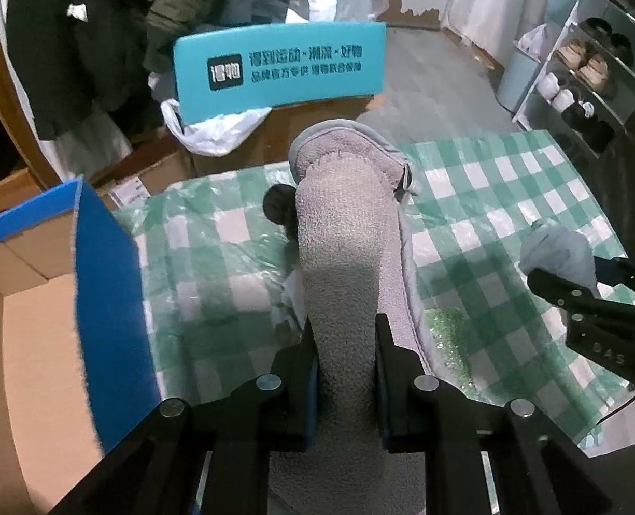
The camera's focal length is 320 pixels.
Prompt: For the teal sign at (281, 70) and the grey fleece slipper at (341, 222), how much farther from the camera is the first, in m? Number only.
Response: 0.280

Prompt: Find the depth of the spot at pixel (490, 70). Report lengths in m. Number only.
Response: 1.253

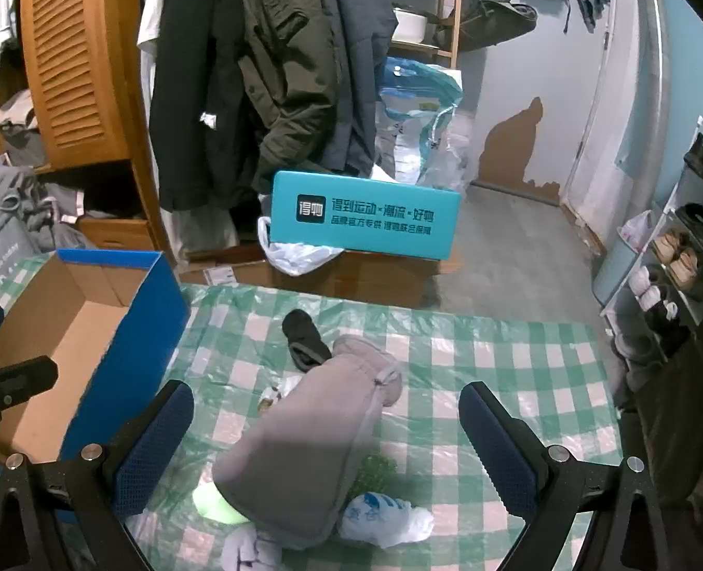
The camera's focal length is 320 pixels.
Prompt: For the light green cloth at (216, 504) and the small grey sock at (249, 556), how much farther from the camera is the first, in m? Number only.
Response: 0.045

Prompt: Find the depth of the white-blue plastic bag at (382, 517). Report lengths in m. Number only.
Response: 0.212

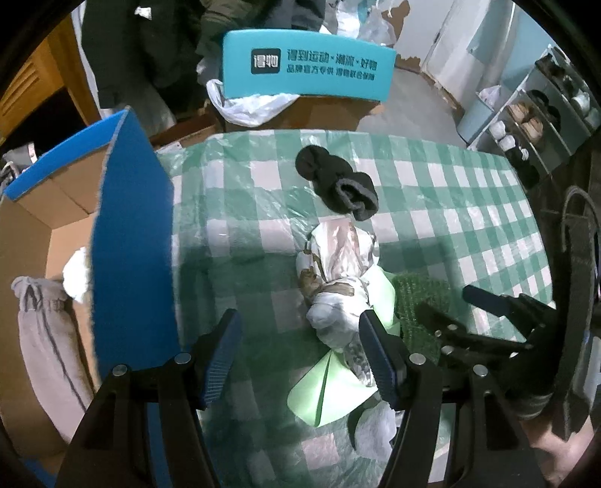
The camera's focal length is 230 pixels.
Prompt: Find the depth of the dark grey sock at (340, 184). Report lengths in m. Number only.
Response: 0.189

